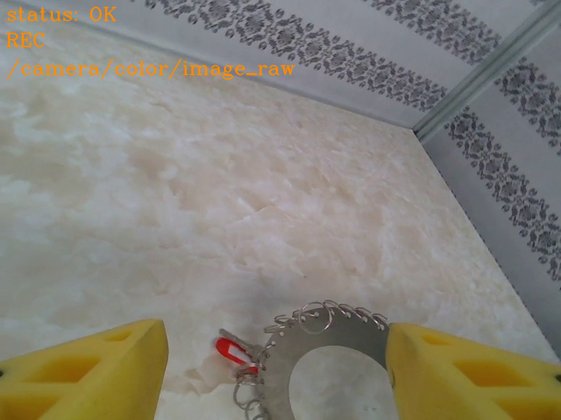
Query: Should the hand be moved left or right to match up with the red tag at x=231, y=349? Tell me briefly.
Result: left
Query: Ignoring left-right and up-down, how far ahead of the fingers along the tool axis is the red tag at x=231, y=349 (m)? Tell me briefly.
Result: About 0.137 meters, forward only.
